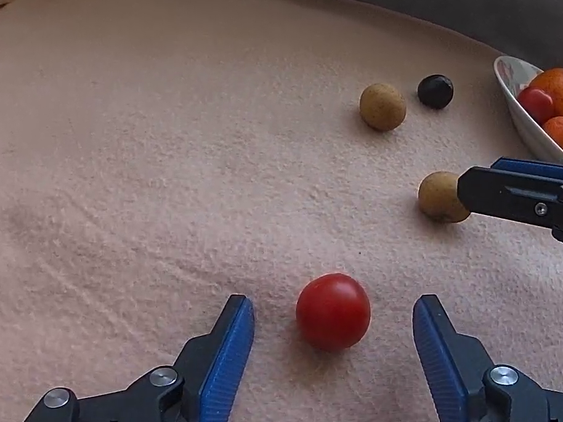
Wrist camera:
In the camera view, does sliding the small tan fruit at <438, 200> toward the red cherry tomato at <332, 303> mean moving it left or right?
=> Left
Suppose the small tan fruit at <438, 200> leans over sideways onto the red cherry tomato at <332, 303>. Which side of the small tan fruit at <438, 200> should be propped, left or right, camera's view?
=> Left
